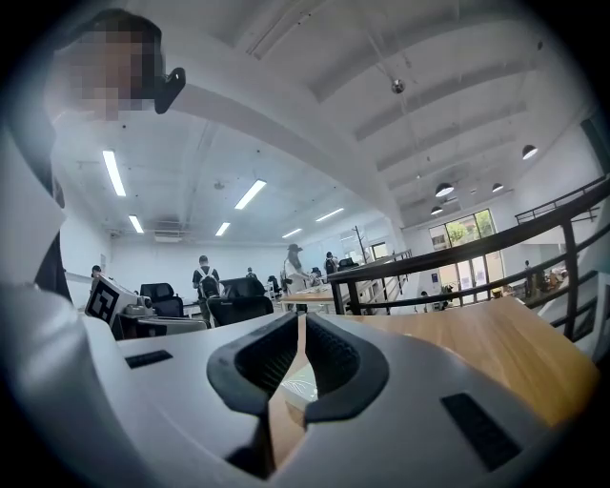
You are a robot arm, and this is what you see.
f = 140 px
Q1. Measure how much further back point (328,181) is relative to point (251,173).
A1. 1.04 metres

Q2. Out of point (186,248) and point (386,299), which one is the farther away?
A2. point (186,248)

Q3. What's the z-distance of point (171,214) from the camera?
A3. 3.74 metres

Q4. Please give distance of point (186,248) from point (213,210).
A4. 2.01 metres

Q5. Figure out whether point (213,210) or point (274,252) is nearer the camera.
A5. point (213,210)

